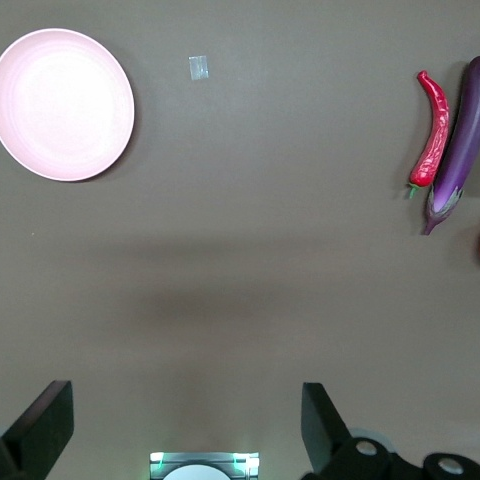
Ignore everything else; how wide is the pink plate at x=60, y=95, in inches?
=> Maybe 8.0 in.
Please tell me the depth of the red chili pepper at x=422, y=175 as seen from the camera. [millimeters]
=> 554 mm, roughly.
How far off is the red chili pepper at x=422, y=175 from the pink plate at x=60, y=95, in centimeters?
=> roughly 52.8 cm
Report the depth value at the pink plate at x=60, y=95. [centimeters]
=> 54.3 cm.
